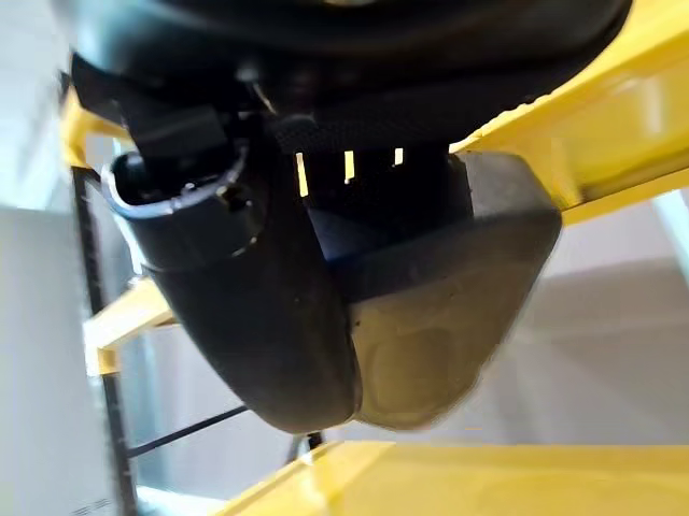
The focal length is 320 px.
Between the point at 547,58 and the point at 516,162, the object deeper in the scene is the point at 516,162.
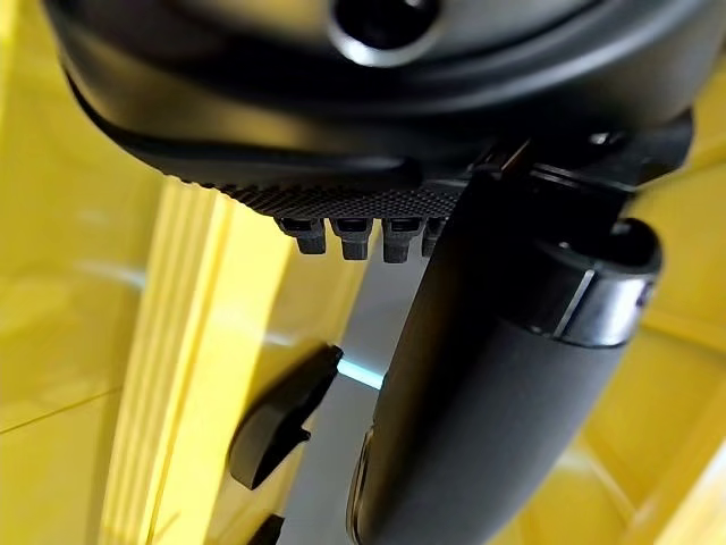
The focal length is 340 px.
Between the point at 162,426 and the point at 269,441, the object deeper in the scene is the point at 269,441.
